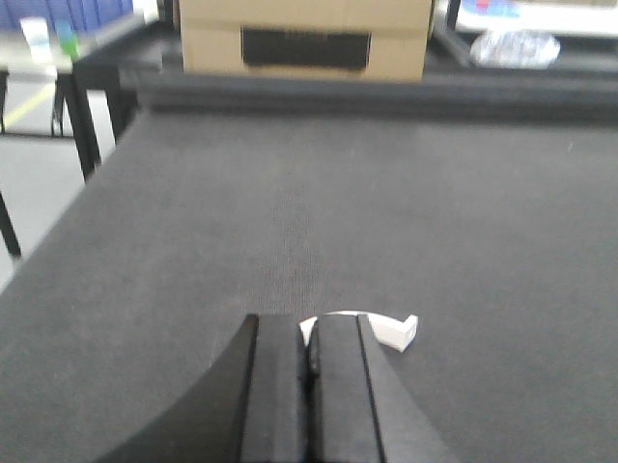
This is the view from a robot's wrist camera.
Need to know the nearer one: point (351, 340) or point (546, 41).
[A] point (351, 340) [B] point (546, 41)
[A] point (351, 340)
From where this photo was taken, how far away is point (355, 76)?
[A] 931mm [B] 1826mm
[A] 931mm
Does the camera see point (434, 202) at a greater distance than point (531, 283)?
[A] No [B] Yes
[B] Yes
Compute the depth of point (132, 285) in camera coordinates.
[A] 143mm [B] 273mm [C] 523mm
[C] 523mm
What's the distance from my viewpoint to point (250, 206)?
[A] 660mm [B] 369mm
[A] 660mm
